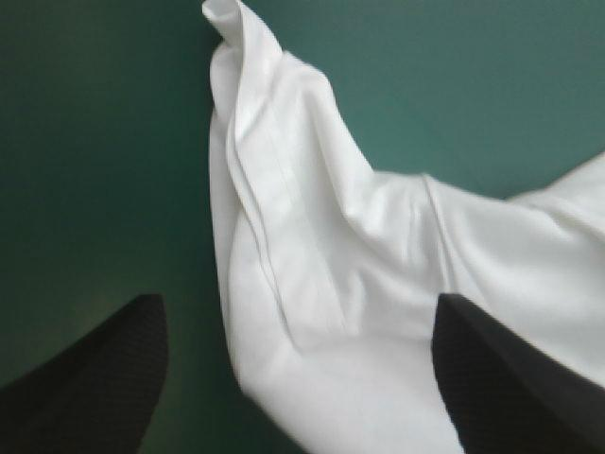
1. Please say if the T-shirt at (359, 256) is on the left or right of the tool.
Relative to the end effector, the T-shirt at (359, 256) falls on the right.
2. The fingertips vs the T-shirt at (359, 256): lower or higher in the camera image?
The fingertips are lower in the camera image.
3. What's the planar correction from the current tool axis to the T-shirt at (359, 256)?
To line the gripper up with the T-shirt at (359, 256) in its own frame, it should move 31 millimetres right and 38 millimetres down.
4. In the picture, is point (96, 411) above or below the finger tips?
Point (96, 411) appears below the finger tips in the picture.
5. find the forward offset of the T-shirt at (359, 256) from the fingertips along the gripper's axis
The forward distance from the fingertips along the tool axis to the T-shirt at (359, 256) is 112 millimetres.
